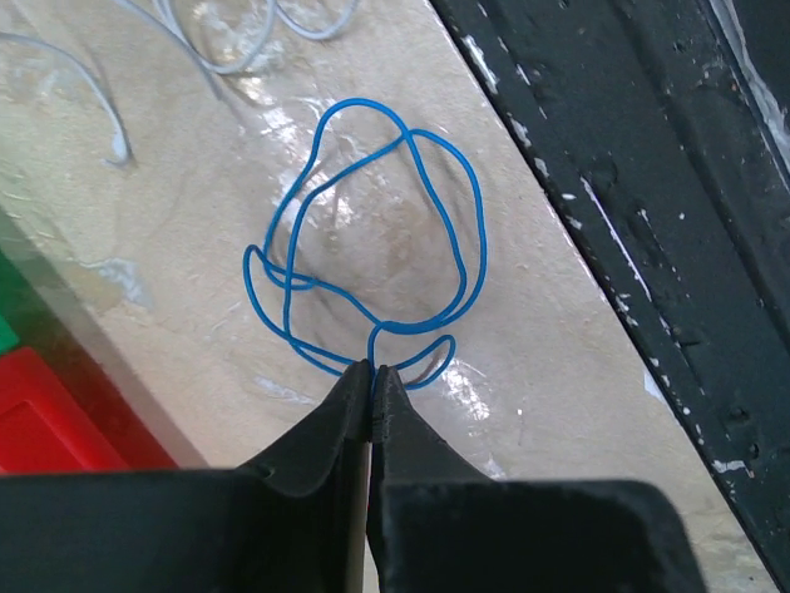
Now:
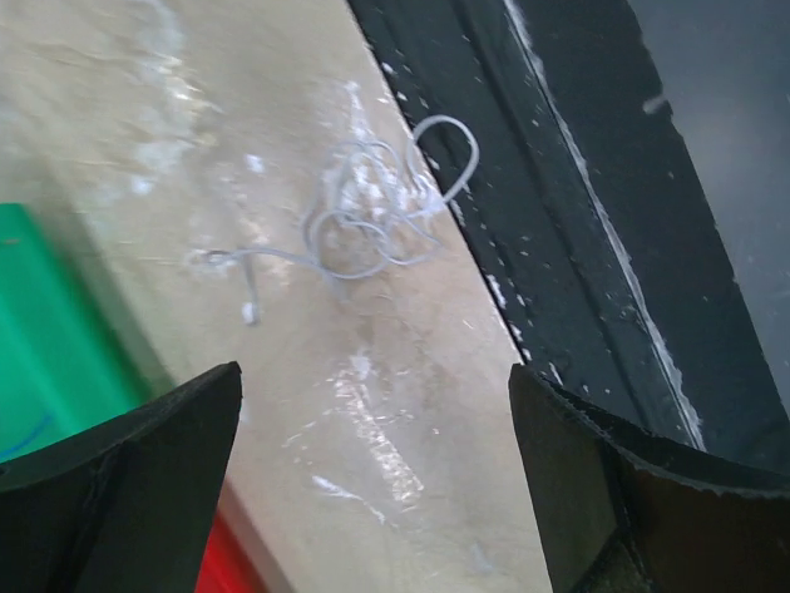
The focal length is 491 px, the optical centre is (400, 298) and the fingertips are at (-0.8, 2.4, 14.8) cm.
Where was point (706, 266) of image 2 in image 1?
out of view
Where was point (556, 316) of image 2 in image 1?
[588, 95]
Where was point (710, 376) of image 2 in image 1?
out of view
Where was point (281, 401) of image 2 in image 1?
[191, 277]
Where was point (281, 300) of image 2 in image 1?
[159, 125]
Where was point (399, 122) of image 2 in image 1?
out of view
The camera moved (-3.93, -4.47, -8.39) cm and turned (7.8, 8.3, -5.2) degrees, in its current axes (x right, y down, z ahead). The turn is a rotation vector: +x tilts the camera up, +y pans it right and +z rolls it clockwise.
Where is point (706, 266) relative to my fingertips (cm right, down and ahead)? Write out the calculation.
Same point in image 1: out of view, so can't triangulate
Depth ≈ 23.8 cm
Right of the camera ≈ 15.0 cm
Down from the camera ≈ -1.6 cm
Offset = (right, down, depth) − fingertips = (15.0, -1.6, 23.8) − (-0.8, 2.4, 14.8) = (15.8, -4.0, 9.0) cm
Between the fingers? no
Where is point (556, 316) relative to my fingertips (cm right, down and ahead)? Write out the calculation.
Same point in image 1: (588, 95)
Lens distortion: small
Corrected for the turn = (588, 95) rotated by (-7.8, -8.3, 5.2) degrees = (517, 190)
Shift in y = 190 − 316 = -126 px
Pixels from centre = 190 − 298 = -108 px
Depth = (focal length × move down − pixels from centre × move ahead) / shift = (491 × (-4.47) − (-108) × (-8.39)) / (-126) = (-2194.77 − 906.12) / (-126) = -3100.89 / (-126) = 24.6 cm
Right of the camera = (x − centre x) × depth / focal length = (556 − 400) × 24.6 / 491 = 7.8 cm
Down from the camera = (y − centre y) × depth / focal length = (316 − 298) × 24.6 / 491 = 0.9 cm
Offset = (right, down, depth) − fingertips = (7.8, 0.9, 24.6) − (-0.8, 2.4, 14.8) = (8.6, -1.5, 9.8) cm
Between the fingers? no
